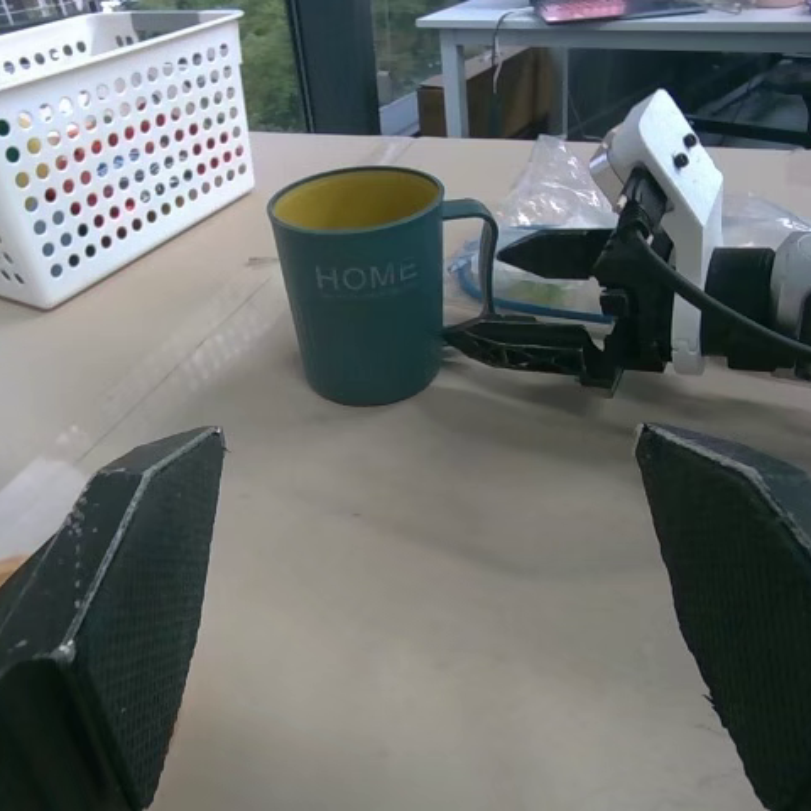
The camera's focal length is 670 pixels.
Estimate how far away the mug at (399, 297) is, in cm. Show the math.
True size ≈ 11.1 cm
Opposite edges: (370, 167), (421, 390)
Apparent size = sqrt((421 - 370)^2 + (390 - 167)^2) = 229 px
Depth = focal length * true size / apparent size = 670 * 11.1 / 229 = 32.5 cm
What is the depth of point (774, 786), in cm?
6.8
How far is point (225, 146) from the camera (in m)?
0.53
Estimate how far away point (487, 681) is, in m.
0.21
